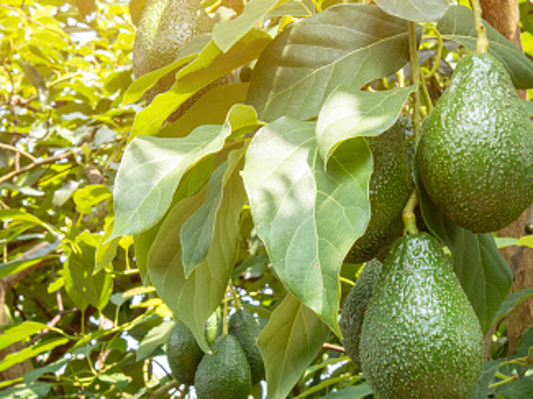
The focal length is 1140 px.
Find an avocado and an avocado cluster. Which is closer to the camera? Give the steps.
Avocado: pixel (420, 334), depth ~ 74.0 cm
Avocado cluster: pixel (220, 363), depth ~ 143.7 cm
Comparison: 74.0 < 143.7
Answer: avocado
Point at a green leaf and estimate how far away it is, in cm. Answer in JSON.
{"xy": [307, 207], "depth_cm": 69.3}
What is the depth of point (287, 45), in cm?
82.8
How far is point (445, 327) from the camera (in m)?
0.747
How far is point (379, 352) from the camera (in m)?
0.749
